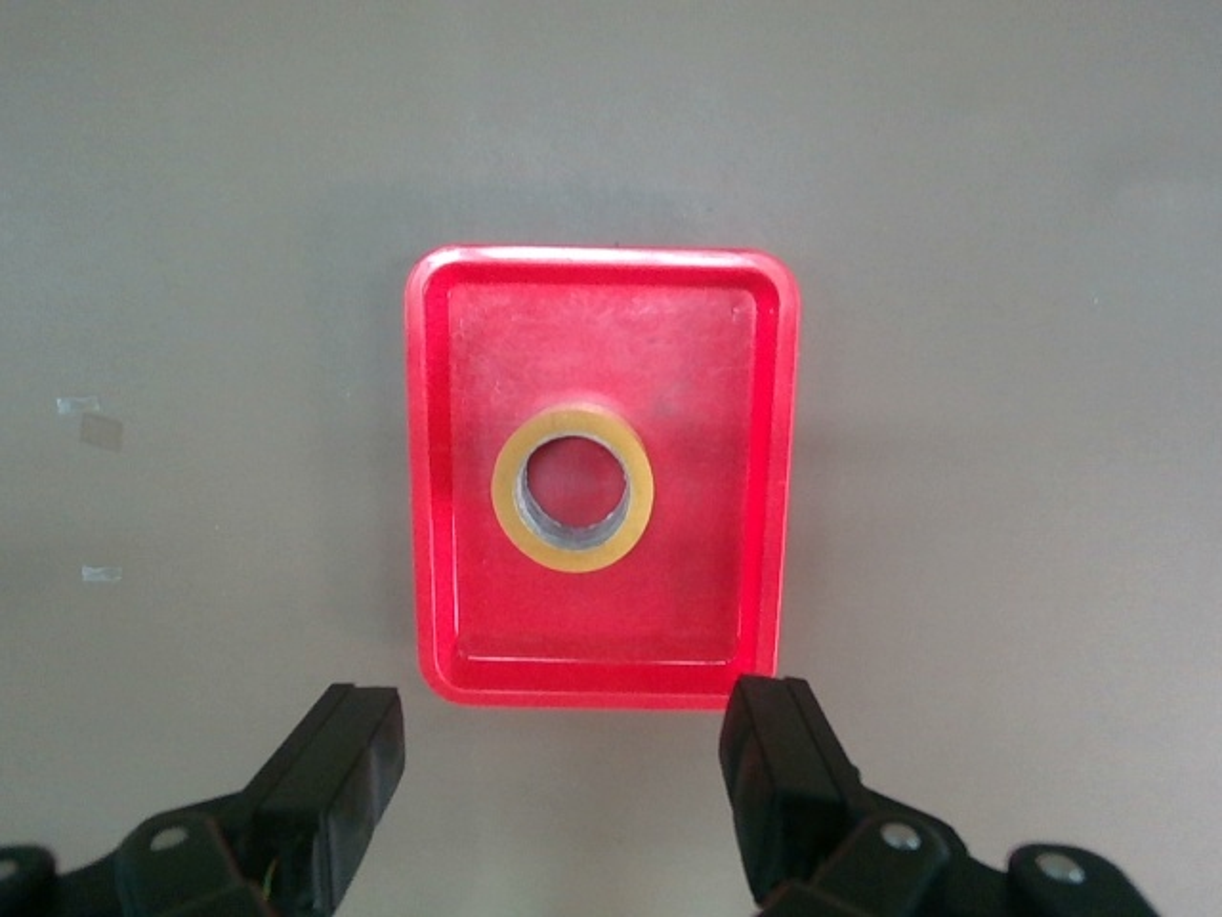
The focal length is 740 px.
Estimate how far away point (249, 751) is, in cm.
59.5
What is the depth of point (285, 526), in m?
0.558
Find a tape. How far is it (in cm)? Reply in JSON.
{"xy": [569, 549], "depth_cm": 50.9}
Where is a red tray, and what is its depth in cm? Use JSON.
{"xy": [663, 344], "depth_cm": 52.7}
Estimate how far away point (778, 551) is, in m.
0.529
